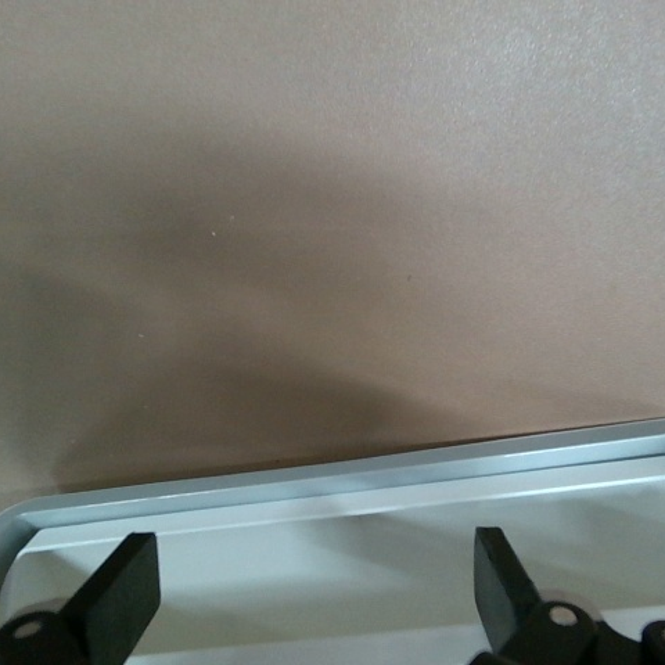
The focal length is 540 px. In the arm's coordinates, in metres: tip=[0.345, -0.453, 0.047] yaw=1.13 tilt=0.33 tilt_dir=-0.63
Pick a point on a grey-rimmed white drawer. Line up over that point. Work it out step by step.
Grey-rimmed white drawer: at (363, 478)
Where the gripper would land: (319, 541)
Offset right in the picture ≈ 0.012 m
Offset up in the picture ≈ -0.007 m (as if seen from straight overhead; perspective puts the point's pixel above the landing spot)
Picture right, in the arm's axes = (cos(yaw), sin(yaw)) = (cos(1.13), sin(1.13)) = (0.427, 0.904)
Picture up, in the arm's axes = (-sin(yaw), cos(yaw)) = (-0.904, 0.427)
Move = offset right × picture right + offset up × picture up = 0.012 × (0.427, 0.904) + (-0.007) × (-0.904, 0.427) = (0.011, 0.008) m
Goal = tip + move = (0.345, -0.453) + (0.011, 0.008) = (0.356, -0.445) m
Distance to move = √(0.011² + 0.008²) = 0.014 m
Already lined up (within 0.02 m)? 0.014 < 0.02, so yes
